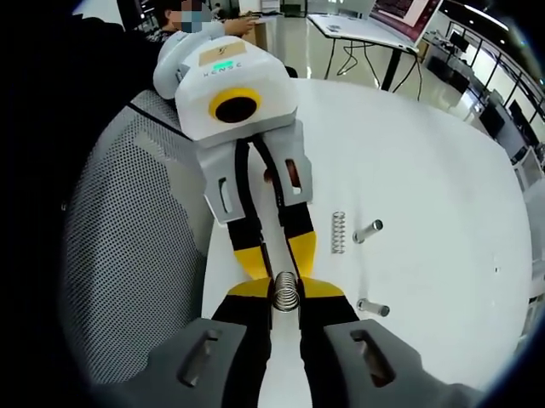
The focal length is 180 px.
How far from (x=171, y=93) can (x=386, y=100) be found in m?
0.457

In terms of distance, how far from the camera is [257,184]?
25.4 centimetres

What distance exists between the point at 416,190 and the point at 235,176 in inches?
10.98

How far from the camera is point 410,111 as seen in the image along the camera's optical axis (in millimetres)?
324

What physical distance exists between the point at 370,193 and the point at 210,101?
0.235 meters

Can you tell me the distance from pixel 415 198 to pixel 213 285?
0.320 m

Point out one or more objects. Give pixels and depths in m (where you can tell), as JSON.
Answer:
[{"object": "grey mesh chair", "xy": [137, 256]}, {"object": "thin metal spring", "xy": [287, 291], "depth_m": 0.108}, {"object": "loose spring", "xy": [338, 232], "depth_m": 0.215}]

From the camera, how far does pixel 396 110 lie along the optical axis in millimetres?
323

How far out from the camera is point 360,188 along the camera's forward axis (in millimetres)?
241

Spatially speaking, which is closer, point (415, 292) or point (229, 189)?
point (229, 189)

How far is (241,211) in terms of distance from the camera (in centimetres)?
12.9

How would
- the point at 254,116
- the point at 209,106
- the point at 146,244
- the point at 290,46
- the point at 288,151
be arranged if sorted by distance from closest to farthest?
the point at 209,106
the point at 254,116
the point at 288,151
the point at 146,244
the point at 290,46

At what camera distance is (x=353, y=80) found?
1468 millimetres

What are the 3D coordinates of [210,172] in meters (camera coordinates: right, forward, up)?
(-0.051, 0.127, 0.021)

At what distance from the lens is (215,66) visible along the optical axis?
0.202 ft

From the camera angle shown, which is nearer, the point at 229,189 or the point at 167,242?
the point at 229,189

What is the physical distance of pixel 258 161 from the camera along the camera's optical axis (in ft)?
0.892

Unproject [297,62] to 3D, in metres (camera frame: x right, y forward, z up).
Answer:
(0.225, 1.710, 1.684)
